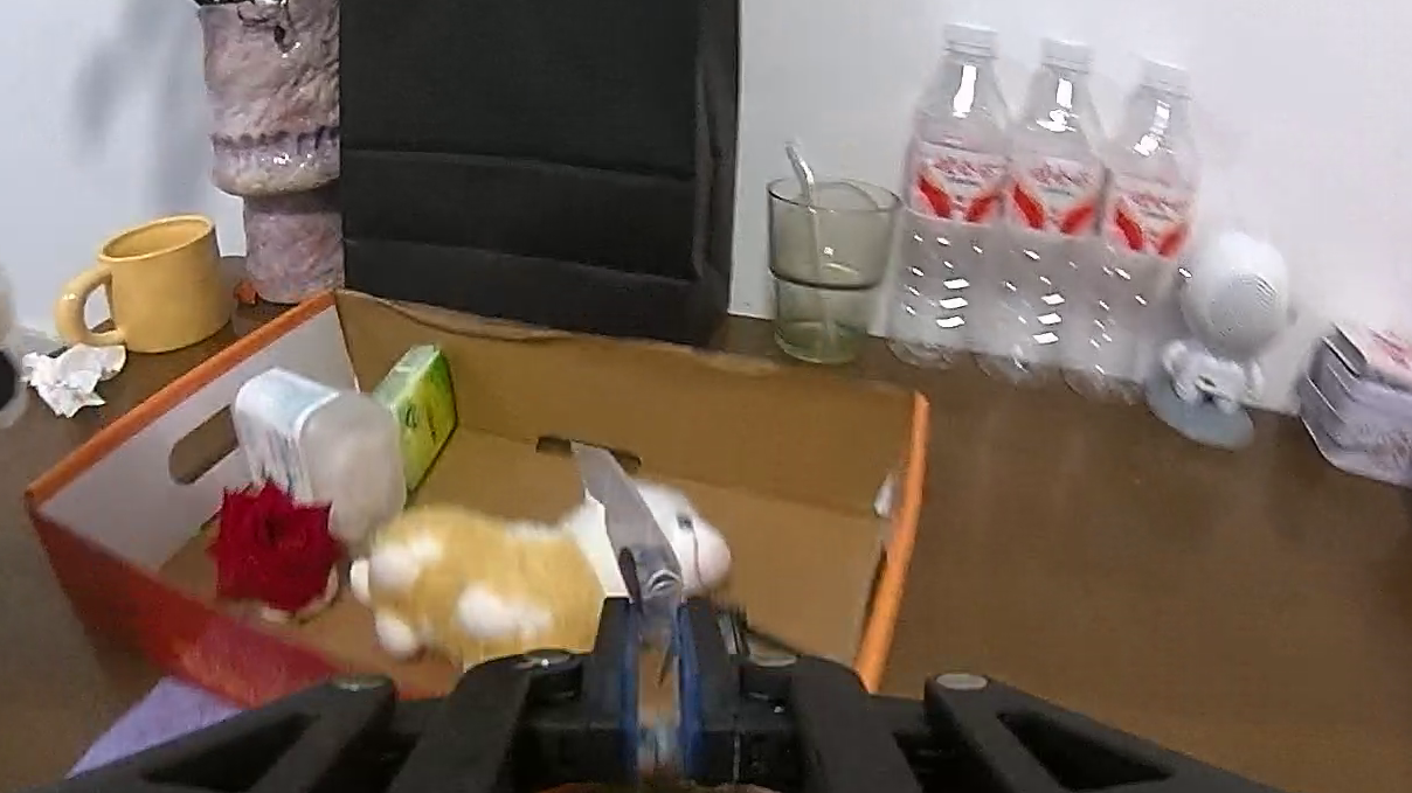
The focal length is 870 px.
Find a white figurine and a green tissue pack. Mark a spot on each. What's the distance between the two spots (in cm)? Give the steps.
White figurine: at (1222, 331), depth ≈ 46.9 cm
Green tissue pack: at (421, 407), depth ≈ 42.9 cm
Gap in the image plane ≈ 48.2 cm
Depth gap = 46.9 - 42.9 = 4.0 cm
Total distance = √(gap in the image plane² + depth gap²) = √(48.2² + 4.0²) = 48.4 cm
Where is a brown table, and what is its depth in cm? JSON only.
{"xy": [1181, 588], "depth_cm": 37.0}
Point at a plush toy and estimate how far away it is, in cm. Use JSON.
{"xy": [514, 564], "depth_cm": 29.3}
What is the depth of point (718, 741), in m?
0.09
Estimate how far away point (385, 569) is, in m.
0.30
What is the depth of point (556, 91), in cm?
49.0
